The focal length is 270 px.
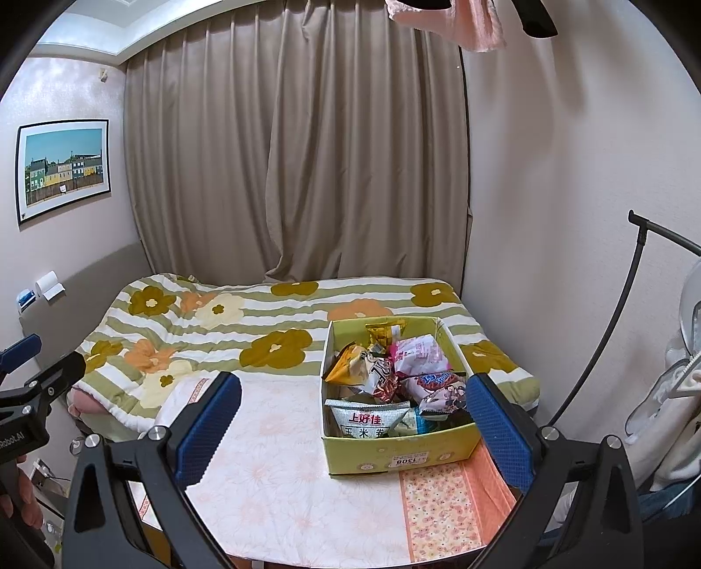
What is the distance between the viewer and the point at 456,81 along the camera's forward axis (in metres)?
1.088

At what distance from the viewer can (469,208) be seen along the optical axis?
142.1 cm

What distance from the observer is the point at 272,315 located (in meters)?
1.256

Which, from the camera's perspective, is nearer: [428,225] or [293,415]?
[293,415]

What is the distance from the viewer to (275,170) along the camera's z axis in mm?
1283

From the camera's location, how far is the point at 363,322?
60.1 cm

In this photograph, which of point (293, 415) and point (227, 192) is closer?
point (293, 415)

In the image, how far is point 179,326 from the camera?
1167 millimetres

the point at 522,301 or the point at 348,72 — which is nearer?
the point at 522,301

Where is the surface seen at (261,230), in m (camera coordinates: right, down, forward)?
(-0.563, -0.433, 1.584)

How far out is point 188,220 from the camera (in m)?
1.532

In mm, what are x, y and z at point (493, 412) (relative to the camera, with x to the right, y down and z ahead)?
(56, 45, 89)

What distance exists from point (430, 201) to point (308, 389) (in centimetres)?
133.5

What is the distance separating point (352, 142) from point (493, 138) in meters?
0.758

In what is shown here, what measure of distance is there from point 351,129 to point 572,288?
131.2cm

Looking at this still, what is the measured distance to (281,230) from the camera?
1.464 metres

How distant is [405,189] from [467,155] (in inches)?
17.40
